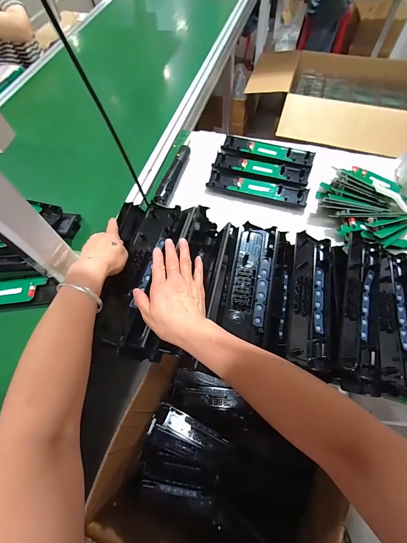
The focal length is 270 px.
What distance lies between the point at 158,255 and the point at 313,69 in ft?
5.959

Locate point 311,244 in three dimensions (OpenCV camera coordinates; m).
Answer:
(0.210, -0.052, 0.516)

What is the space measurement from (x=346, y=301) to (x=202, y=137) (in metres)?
0.590

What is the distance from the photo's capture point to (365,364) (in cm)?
41.3

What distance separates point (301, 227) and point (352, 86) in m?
1.509

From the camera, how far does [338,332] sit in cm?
42.2

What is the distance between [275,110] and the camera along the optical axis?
188.3cm

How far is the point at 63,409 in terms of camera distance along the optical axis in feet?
0.772

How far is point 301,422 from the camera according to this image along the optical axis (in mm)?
265

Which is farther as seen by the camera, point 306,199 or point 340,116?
point 340,116

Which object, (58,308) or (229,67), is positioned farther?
(229,67)

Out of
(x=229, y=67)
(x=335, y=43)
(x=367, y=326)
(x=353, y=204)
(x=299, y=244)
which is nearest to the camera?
(x=367, y=326)

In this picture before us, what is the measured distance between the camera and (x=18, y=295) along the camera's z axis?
0.560 meters

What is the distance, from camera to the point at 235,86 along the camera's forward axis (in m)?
1.549

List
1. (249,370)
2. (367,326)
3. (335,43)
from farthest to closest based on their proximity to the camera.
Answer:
(335,43)
(367,326)
(249,370)

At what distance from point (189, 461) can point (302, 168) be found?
3.247 ft

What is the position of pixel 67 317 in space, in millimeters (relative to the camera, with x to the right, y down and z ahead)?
(-147, 50, 286)

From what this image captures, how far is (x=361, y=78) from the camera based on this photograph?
1.553 meters

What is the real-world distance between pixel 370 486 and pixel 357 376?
213mm

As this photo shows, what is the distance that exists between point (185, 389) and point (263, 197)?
2.348ft

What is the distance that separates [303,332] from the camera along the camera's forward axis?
445 mm

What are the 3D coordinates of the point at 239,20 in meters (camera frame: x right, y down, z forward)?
(0.152, -1.074, 1.138)

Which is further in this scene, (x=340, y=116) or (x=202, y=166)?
(x=340, y=116)
